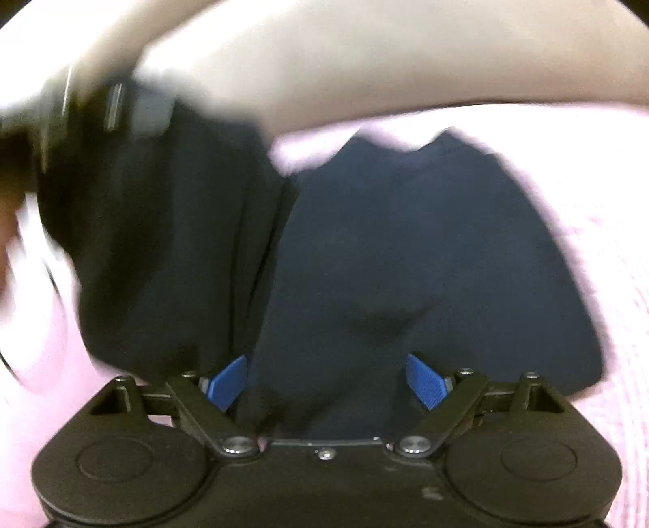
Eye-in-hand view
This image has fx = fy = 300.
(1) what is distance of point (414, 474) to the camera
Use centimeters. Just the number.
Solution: 4.8
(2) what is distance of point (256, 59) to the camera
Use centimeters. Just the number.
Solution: 39.2
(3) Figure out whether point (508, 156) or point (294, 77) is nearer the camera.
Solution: point (508, 156)
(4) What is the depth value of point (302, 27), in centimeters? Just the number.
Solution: 34.6
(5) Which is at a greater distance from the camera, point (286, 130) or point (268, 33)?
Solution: point (286, 130)
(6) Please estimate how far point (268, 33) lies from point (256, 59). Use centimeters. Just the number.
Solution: 5.2
